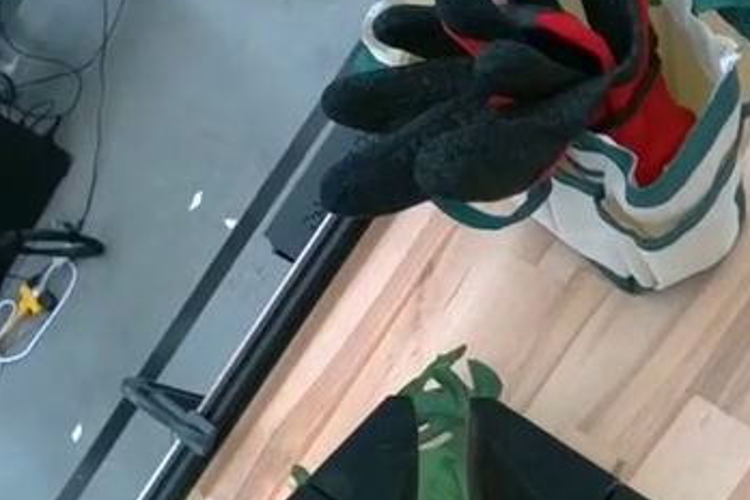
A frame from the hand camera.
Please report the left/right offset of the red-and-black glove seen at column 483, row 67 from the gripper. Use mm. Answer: 29 mm right
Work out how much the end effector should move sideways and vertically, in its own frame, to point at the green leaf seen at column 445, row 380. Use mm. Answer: 21 mm right and 96 mm down
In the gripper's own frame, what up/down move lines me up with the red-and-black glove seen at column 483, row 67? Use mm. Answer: 52 mm up
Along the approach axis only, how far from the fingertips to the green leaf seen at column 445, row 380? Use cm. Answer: approximately 22.0 cm
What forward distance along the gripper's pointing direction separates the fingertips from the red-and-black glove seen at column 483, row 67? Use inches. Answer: approximately 7.5 in
